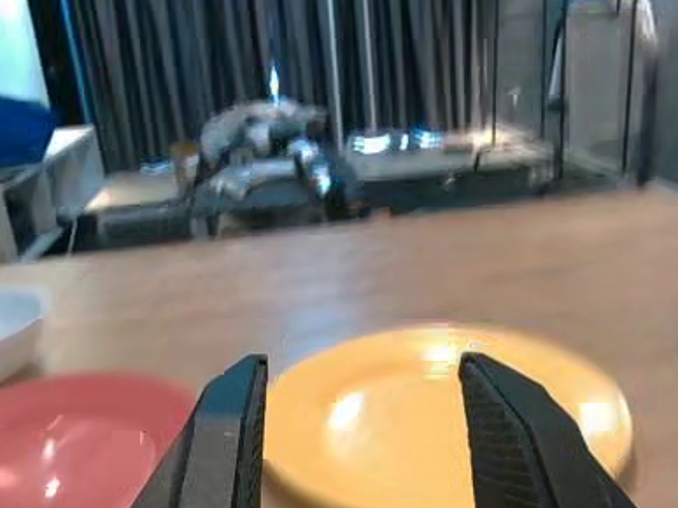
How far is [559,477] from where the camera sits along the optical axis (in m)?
0.078

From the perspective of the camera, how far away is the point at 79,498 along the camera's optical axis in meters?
0.374

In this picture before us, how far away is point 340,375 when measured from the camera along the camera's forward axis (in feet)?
1.568

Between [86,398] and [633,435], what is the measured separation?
33.9 centimetres

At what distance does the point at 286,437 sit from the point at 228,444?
1.078 feet

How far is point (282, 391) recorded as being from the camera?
45.0 centimetres

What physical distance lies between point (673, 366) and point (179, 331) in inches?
14.85

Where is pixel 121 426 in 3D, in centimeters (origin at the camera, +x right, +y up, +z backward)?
(-13.9, -11.1, -44.2)

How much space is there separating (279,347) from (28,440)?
0.200 m

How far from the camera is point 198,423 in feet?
0.276

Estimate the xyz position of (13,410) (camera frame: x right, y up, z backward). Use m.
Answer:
(-0.217, -0.104, -0.453)

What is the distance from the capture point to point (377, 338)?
514mm

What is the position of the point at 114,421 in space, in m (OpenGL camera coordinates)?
(-0.146, -0.109, -0.447)

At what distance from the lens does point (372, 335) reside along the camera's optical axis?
20.41 inches

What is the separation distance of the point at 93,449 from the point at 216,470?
38.2 cm

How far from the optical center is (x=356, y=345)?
0.508 m

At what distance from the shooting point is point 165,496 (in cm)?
7.5

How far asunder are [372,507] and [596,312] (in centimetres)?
31.6
